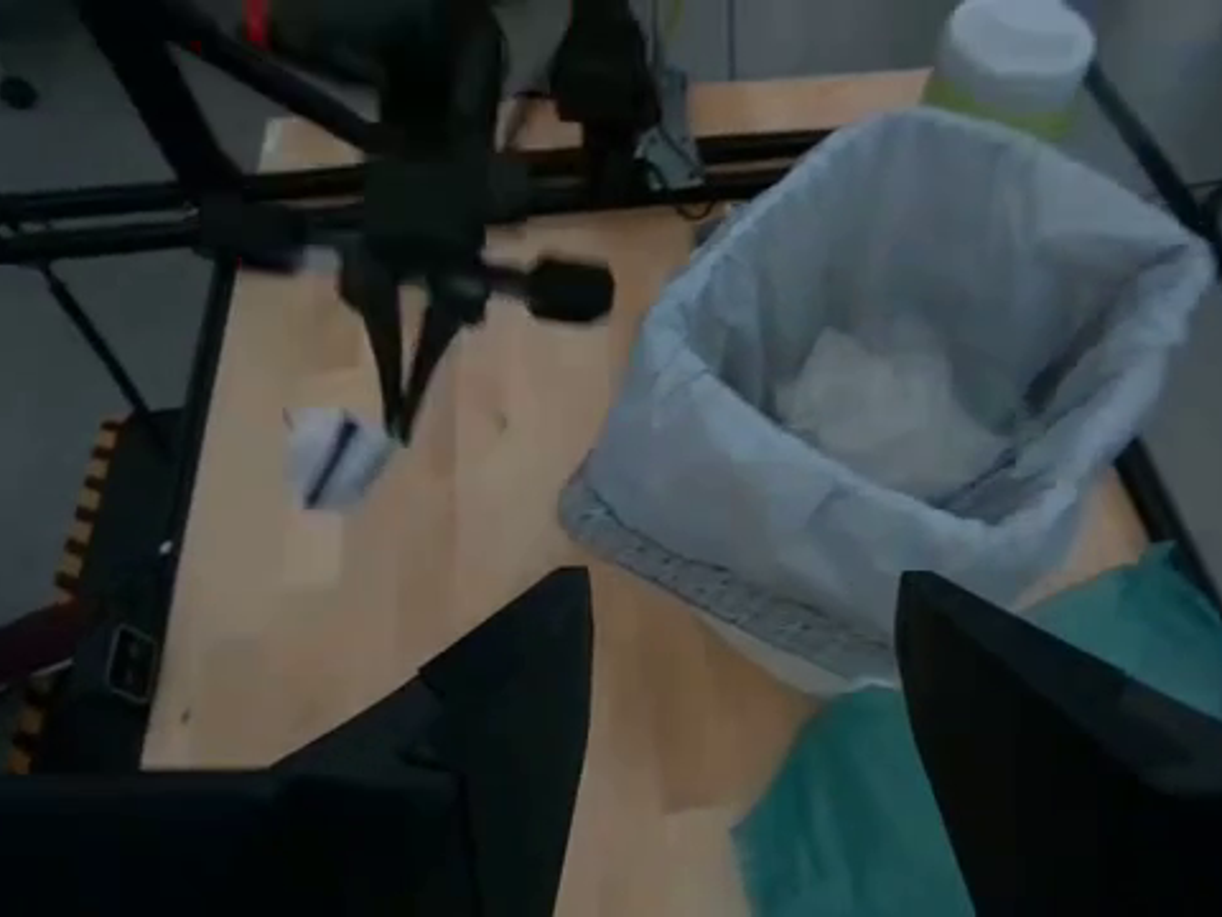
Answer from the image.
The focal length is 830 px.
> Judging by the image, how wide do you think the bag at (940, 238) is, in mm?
185 millimetres
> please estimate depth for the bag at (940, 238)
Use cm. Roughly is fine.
45 centimetres
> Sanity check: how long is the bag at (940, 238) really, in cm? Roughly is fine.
28 centimetres
